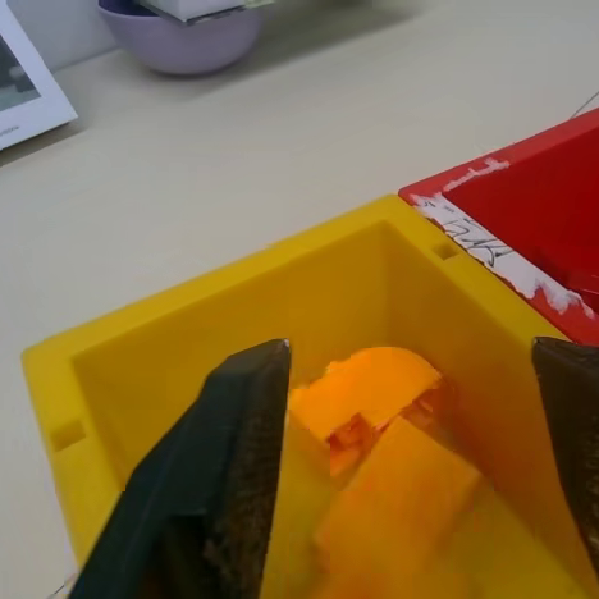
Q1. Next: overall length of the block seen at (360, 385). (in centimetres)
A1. approx. 4.5 cm

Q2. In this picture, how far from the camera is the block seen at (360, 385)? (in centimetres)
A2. approx. 17.1 cm

